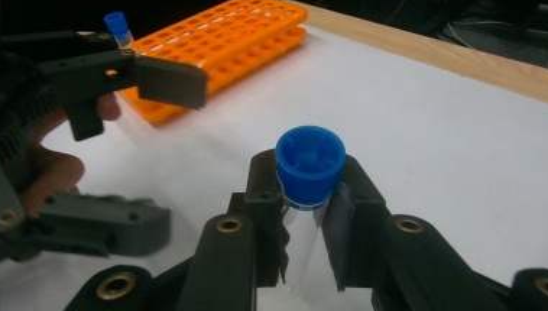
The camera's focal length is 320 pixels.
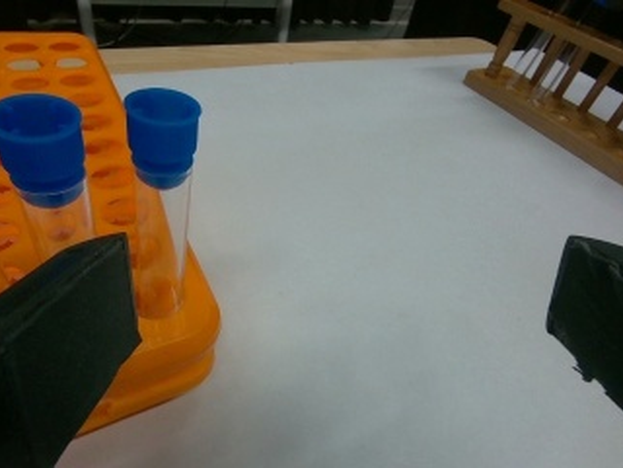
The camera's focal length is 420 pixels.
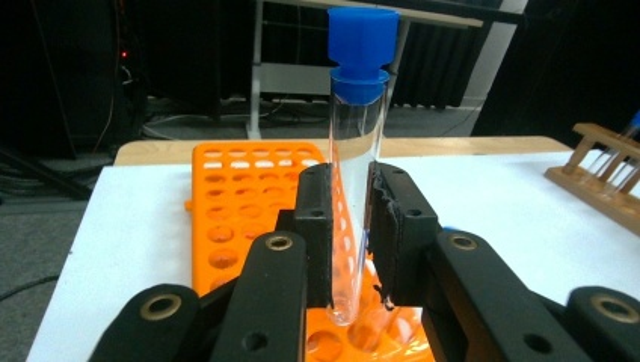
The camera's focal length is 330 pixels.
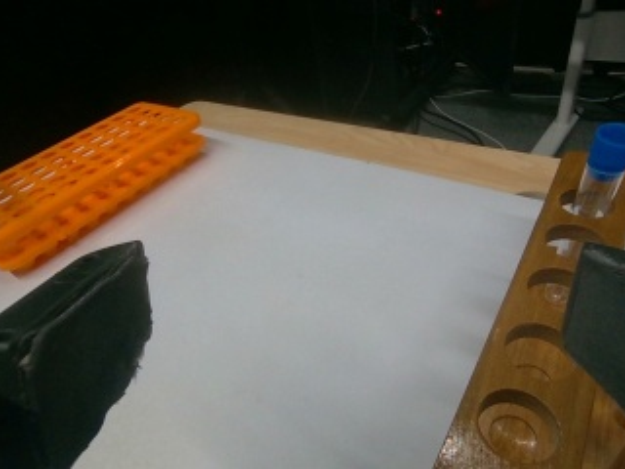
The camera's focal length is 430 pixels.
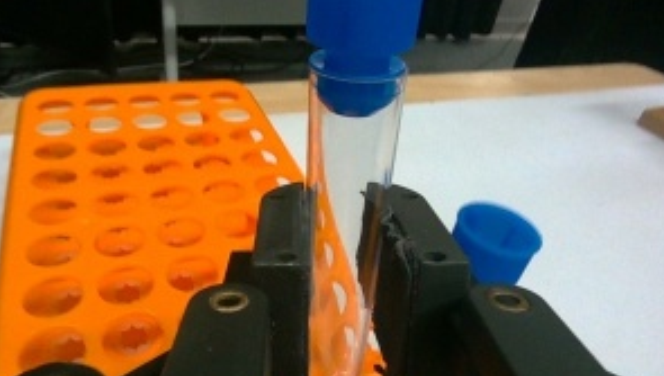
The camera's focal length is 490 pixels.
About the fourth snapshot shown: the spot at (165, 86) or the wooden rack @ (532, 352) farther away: the spot at (165, 86)
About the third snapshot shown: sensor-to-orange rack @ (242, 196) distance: 26 centimetres
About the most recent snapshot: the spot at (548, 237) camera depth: 30 centimetres
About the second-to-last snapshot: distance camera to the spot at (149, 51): 124 centimetres
